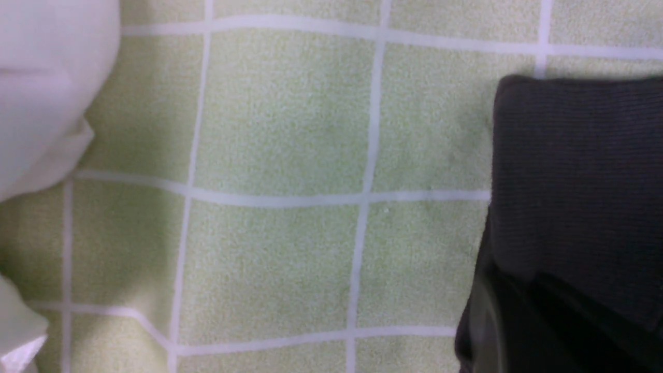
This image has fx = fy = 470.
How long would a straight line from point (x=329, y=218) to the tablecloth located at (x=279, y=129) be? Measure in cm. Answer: 2.5 centimetres or so.
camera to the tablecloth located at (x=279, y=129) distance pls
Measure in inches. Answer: About 4.4 inches.
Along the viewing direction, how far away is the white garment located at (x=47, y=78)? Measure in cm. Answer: It's about 9.7 centimetres away.
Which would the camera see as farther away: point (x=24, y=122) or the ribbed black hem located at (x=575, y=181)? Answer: It would be the ribbed black hem located at (x=575, y=181).
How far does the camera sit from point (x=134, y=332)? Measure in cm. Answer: Point (x=134, y=332) sits about 12.8 centimetres away.
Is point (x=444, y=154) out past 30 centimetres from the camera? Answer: No
